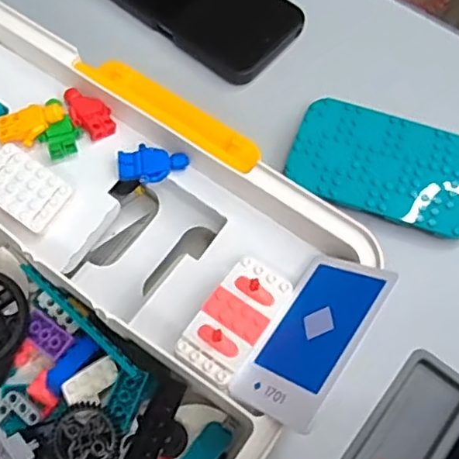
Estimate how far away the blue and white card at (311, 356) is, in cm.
27.5
